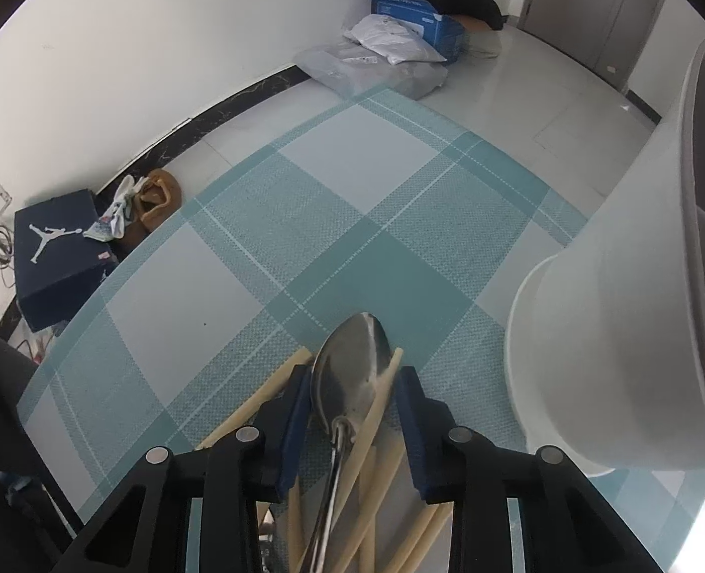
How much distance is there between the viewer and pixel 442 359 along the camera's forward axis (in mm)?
126

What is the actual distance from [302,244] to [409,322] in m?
0.062

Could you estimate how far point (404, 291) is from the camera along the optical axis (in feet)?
0.455

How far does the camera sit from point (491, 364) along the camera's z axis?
126mm

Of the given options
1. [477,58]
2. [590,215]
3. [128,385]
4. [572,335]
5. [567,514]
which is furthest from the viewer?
[477,58]

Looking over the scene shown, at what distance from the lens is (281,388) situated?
120mm

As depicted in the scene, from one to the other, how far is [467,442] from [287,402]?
56 mm

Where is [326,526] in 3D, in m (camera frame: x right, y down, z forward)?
(-0.010, 0.092, 0.093)

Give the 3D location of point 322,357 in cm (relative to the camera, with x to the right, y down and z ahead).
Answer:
(-1.2, 2.8, 12.1)

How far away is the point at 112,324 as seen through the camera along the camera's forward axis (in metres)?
0.129

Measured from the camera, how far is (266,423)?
8.2 centimetres

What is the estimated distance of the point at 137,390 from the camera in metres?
0.117

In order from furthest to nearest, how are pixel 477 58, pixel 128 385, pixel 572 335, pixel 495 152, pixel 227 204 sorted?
pixel 477 58, pixel 495 152, pixel 227 204, pixel 128 385, pixel 572 335

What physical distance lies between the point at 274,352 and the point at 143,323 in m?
0.073

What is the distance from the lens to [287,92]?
0.869 m

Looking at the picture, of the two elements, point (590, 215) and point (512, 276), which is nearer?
point (512, 276)

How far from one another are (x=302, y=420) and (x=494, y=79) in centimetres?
135.5

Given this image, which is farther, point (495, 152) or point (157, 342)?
point (495, 152)

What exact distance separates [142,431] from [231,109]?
0.968 meters

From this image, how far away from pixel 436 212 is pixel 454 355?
7.5 centimetres

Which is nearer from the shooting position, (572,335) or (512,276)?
(572,335)

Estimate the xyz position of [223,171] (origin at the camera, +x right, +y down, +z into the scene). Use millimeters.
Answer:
(-341, -307, 732)

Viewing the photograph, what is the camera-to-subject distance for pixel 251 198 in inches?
6.26
